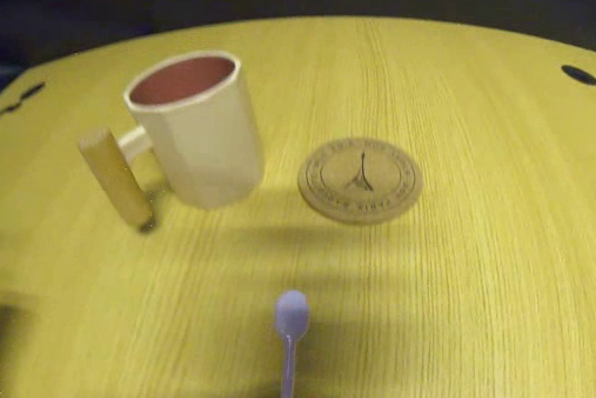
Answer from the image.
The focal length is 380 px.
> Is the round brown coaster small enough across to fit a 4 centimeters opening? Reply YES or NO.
NO
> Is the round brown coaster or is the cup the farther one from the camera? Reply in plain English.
Of the round brown coaster and the cup, the one sitting further away is the round brown coaster.
